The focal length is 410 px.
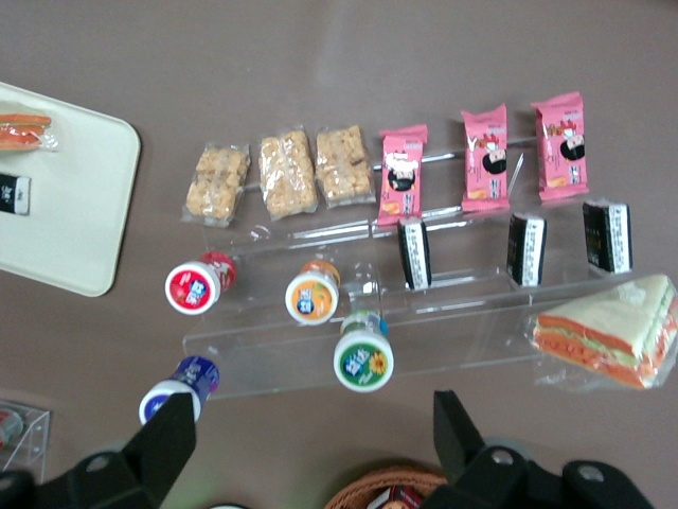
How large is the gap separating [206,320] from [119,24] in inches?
16.85

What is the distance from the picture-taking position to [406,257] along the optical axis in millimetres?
444

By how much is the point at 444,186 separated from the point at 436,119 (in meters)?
0.090

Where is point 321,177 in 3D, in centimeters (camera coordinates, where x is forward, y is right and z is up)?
(52.9, -2.9, 10.0)

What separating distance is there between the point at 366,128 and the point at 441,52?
5.43 inches

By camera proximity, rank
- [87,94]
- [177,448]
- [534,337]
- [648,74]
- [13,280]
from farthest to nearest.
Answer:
[13,280] → [87,94] → [648,74] → [534,337] → [177,448]

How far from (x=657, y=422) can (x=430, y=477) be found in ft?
1.156

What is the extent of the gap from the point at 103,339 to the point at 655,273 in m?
0.822

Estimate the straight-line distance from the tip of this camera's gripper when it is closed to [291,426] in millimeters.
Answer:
538

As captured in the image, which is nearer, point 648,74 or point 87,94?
point 648,74

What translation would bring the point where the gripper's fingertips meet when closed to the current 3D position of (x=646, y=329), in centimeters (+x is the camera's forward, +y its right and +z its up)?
(20.1, 27.6, -1.2)

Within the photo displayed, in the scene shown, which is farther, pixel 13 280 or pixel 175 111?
pixel 13 280

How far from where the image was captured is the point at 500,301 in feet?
1.935

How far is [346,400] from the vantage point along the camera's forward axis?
629 mm

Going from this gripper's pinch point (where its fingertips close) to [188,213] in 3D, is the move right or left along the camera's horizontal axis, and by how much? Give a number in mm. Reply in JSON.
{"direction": "left", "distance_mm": 195}

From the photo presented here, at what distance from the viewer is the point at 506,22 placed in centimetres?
52.3

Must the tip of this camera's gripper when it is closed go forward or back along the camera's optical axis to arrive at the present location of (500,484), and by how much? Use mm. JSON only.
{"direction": "back", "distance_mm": 69}

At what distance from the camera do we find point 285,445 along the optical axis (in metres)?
0.648

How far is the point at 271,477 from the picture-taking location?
0.660 meters

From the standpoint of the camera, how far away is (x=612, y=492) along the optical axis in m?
0.083

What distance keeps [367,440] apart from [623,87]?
2.030ft

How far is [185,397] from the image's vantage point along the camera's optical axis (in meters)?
0.132

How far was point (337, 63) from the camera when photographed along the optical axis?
54.2 centimetres

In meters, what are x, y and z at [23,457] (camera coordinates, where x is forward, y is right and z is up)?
(0.668, -0.527, -0.334)

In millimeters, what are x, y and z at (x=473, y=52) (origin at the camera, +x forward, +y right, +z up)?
(532, 170, 266)

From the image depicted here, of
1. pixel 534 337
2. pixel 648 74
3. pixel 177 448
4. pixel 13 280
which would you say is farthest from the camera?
pixel 13 280

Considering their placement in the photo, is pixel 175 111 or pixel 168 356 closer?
pixel 175 111
